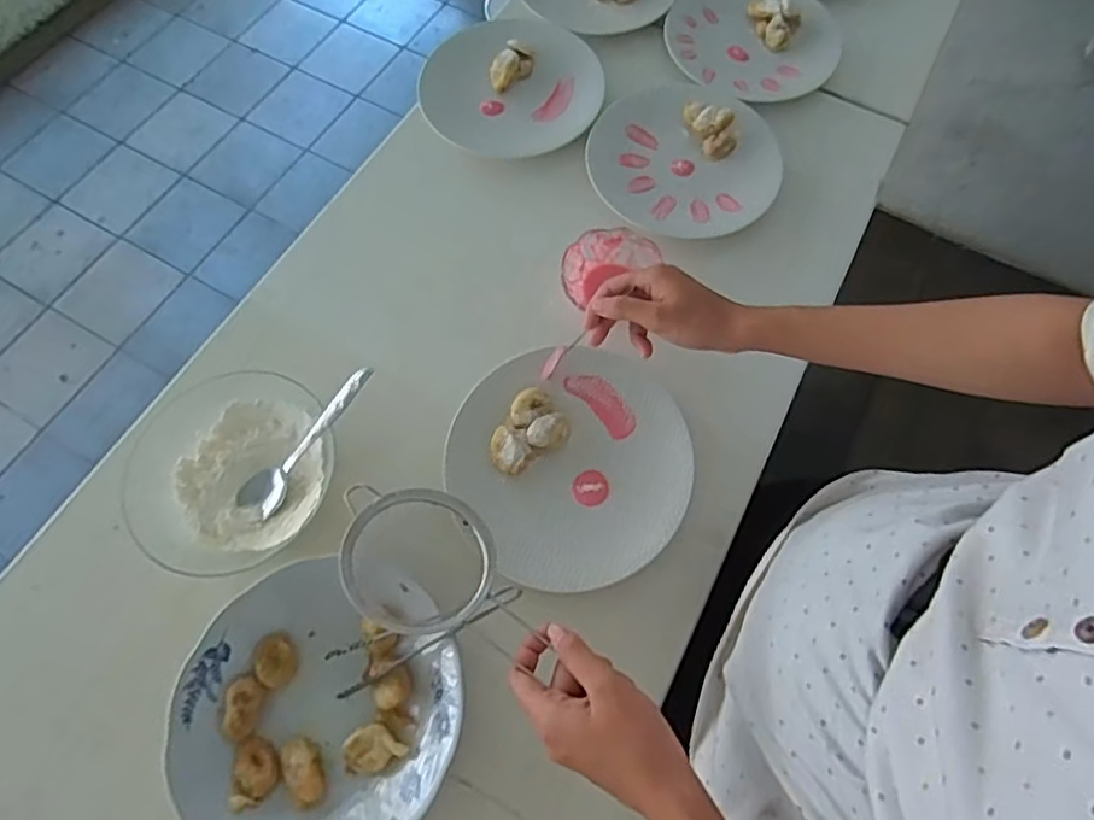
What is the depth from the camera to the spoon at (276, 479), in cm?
56.7
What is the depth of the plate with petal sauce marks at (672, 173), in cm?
73.9
